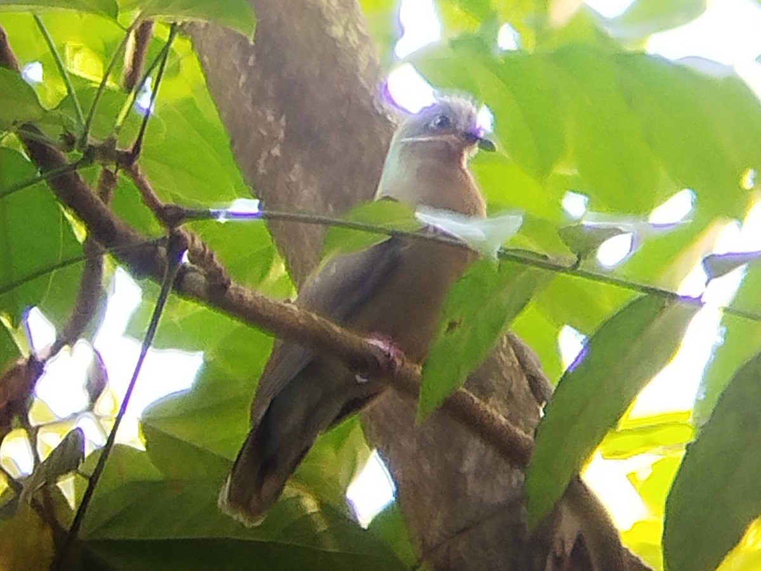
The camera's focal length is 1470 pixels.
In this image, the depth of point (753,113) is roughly 100.2 centimeters.
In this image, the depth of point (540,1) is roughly 124.3 centimeters.
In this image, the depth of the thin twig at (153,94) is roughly 92.8 centimeters.
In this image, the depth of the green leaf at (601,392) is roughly 84.6 centimeters.
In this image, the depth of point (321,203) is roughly 126.3 centimeters.
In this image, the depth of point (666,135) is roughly 102.2 centimeters.
